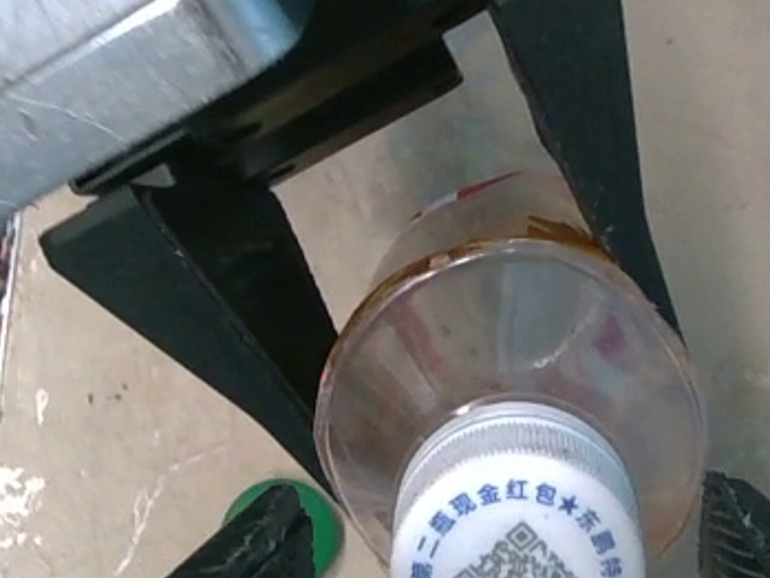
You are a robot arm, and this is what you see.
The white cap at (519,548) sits 0.3 cm from the gripper's fingertips.
